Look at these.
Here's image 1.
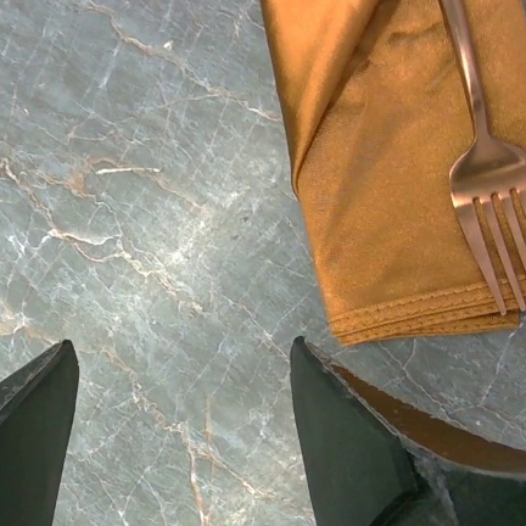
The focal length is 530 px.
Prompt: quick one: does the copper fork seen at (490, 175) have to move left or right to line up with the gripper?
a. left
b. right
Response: a

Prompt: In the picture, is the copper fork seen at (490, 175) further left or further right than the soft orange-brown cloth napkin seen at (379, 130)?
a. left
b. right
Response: b

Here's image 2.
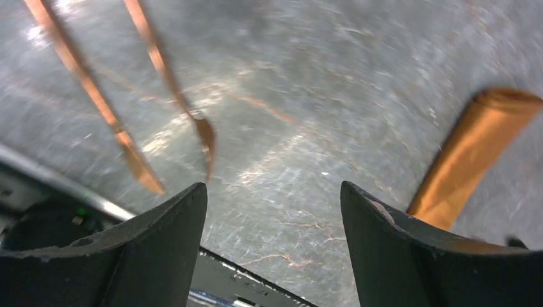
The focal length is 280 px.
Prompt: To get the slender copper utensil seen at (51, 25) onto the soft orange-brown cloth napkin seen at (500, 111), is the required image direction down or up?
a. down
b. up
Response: a

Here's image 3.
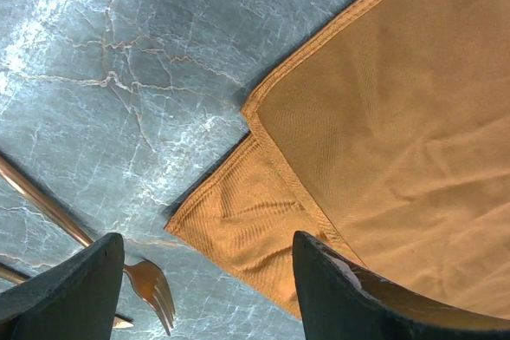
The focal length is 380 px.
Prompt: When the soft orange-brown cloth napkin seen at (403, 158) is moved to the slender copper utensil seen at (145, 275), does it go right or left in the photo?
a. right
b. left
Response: b

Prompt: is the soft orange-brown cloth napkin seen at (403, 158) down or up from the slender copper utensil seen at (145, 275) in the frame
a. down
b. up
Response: b

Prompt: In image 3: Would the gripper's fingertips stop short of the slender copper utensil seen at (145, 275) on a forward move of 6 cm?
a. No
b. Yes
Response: a

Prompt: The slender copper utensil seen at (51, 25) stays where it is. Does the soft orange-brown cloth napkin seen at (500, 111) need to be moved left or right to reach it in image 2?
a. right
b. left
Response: b

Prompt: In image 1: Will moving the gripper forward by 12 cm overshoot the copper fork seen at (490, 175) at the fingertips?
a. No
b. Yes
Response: b

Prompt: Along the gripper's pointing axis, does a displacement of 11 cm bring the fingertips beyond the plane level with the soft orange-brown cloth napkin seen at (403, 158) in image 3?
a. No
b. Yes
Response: b

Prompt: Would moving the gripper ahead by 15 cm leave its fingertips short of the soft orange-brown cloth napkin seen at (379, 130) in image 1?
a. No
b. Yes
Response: a

